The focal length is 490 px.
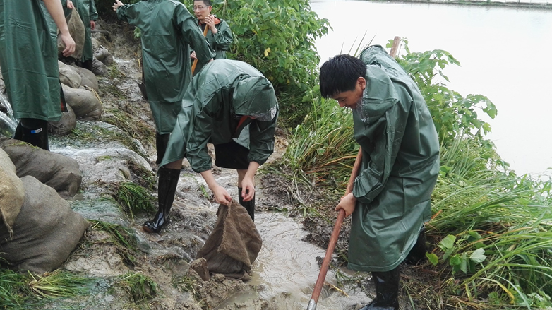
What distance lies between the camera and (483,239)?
10.4 ft

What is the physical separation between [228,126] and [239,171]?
0.48 m

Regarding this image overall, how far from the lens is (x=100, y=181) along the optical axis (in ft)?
11.6

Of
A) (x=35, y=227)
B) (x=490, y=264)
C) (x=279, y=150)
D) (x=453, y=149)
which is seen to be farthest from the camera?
(x=279, y=150)

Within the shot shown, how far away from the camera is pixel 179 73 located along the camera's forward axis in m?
3.93

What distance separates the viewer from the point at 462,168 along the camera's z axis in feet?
15.3

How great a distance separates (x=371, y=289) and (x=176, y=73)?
2.19 metres

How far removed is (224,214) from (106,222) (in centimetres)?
71

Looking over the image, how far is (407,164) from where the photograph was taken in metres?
2.58

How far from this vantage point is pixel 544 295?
112 inches

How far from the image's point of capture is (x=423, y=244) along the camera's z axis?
3322 mm

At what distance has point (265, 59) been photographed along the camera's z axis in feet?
23.3

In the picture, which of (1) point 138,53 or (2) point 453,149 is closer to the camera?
(2) point 453,149

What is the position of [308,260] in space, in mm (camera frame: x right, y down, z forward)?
(232, 766, 3572)

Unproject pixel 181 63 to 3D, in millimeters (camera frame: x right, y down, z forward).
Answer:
(-765, -734, 3950)

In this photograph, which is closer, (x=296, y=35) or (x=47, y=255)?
(x=47, y=255)

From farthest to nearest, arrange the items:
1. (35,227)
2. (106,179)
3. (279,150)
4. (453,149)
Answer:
(279,150) → (453,149) → (106,179) → (35,227)

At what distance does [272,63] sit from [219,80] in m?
4.30

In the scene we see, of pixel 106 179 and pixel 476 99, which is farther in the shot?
pixel 476 99

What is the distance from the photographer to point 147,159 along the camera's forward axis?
16.6 feet

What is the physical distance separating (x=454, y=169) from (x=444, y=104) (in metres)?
0.64

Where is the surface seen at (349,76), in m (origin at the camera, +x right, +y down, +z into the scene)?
(0.34, -0.37, 2.31)

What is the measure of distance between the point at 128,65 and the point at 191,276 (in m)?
6.16
